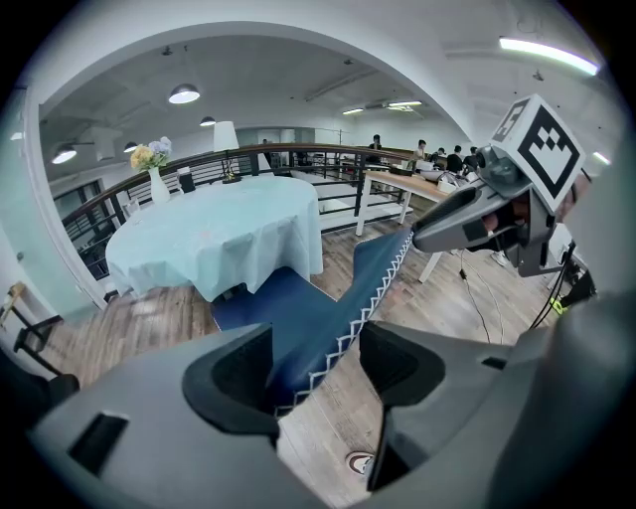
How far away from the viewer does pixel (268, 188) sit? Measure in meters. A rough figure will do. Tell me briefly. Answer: Pixel (268, 188) appears at a camera distance of 0.66m.
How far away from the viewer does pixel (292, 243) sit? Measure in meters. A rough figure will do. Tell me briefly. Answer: Pixel (292, 243) appears at a camera distance of 0.47m.
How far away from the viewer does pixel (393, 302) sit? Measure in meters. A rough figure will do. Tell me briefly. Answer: Pixel (393, 302) appears at a camera distance of 1.02m.
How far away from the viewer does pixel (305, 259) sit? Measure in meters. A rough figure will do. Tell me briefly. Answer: Pixel (305, 259) appears at a camera distance of 0.57m.
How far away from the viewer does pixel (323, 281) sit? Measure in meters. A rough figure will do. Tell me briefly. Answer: Pixel (323, 281) appears at a camera distance of 1.20m.
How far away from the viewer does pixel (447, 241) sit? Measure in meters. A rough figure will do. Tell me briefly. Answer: Pixel (447, 241) appears at a camera distance of 0.12m.
